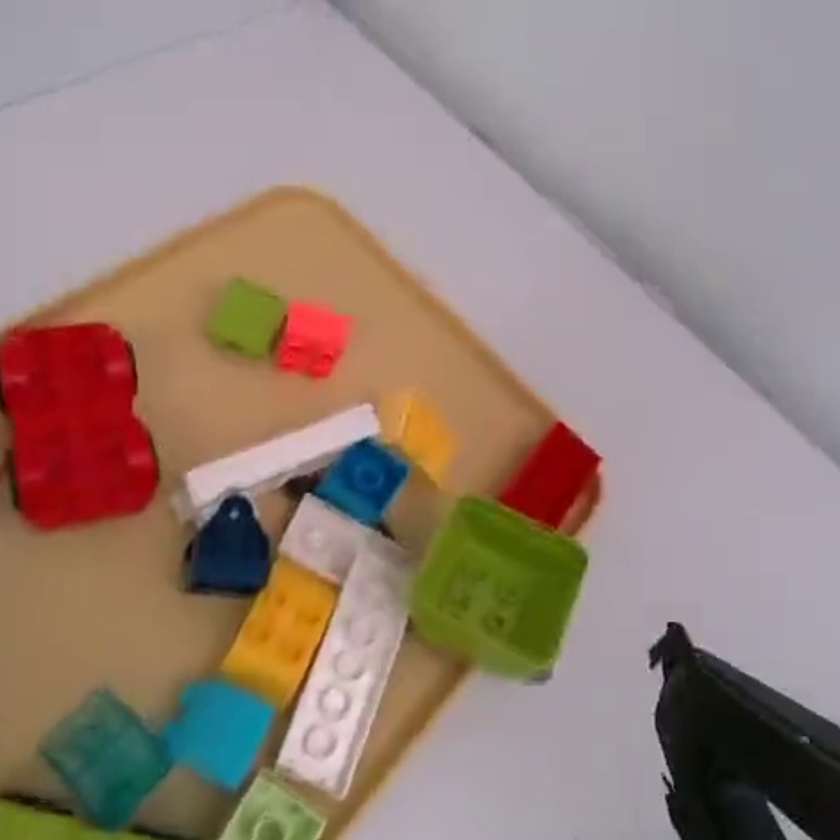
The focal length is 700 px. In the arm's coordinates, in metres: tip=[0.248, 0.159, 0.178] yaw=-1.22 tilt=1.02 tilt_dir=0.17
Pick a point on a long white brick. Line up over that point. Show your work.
Long white brick: at (349, 680)
Where the gripper would land: (168, 794)
Gap right in the picture: about 0.070 m
Gap up in the picture: about 0.044 m
Picture right, in the arm's axes = (cos(yaw), sin(yaw)) = (cos(-1.22), sin(-1.22)) = (0.344, -0.939)
Picture up, in the arm's axes = (-sin(yaw), cos(yaw)) = (0.939, 0.344)
Move = gap right * picture right + gap up * picture up = 0.070 * (0.344, -0.939) + 0.044 * (0.939, 0.344) = (0.065, -0.051) m
Goal = tip + move = (0.248, 0.159) + (0.065, -0.051) = (0.313, 0.108) m
Distance to move = sqrt(0.065^2 + (-0.051)^2) = 0.083 m
Lined up before the move (within 0.02 m)? 0.083 >= 0.02, so no
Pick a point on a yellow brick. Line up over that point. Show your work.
Yellow brick: at (279, 628)
Where the gripper would land: (168, 794)
Gap right in the picture: about 0.039 m
Gap up in the picture: about 0.062 m
Picture right, in the arm's axes = (cos(yaw), sin(yaw)) = (cos(-1.22), sin(-1.22)) = (0.344, -0.939)
Picture up, in the arm's axes = (-sin(yaw), cos(yaw)) = (0.939, 0.344)
Move = gap right * picture right + gap up * picture up = 0.039 * (0.344, -0.939) + 0.062 * (0.939, 0.344) = (0.072, -0.015) m
Goal = tip + move = (0.248, 0.159) + (0.072, -0.015) = (0.320, 0.144) m
Distance to move = sqrt(0.072^2 + (-0.015)^2) = 0.074 m
Lined up before the move (within 0.02 m)? 0.074 >= 0.02, so no
